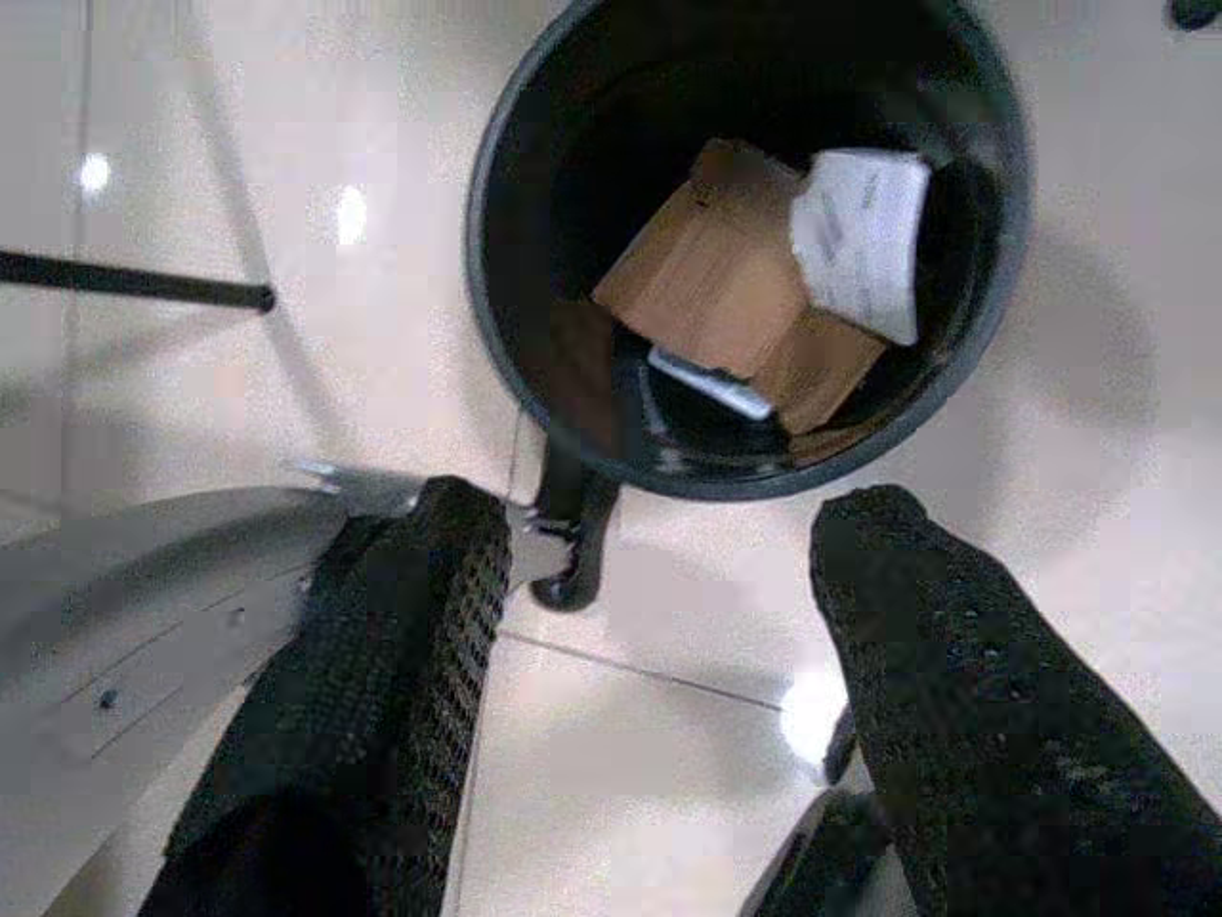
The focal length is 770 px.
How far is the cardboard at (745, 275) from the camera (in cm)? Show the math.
Real size ~ 18.2 cm
Opposite edges: (661, 210), (868, 370)
Size in pixels = sqrt((868 - 661)**2 + (370 - 210)**2) = 262 px
Distance from the camera = focal length * real size / size in pixels = 770 * 18.2 / 262 = 53.5 cm
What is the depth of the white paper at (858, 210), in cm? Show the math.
Real size ~ 10.4 cm
Opposite edges: (851, 320), (863, 150)
Size in pixels = sqrt((863 - 851)**2 + (320 - 150)**2) = 170 px
Distance from the camera = focal length * real size / size in pixels = 770 * 10.4 / 170 = 47.1 cm
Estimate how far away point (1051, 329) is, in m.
0.545
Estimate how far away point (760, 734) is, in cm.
61.9
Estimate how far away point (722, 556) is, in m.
0.597
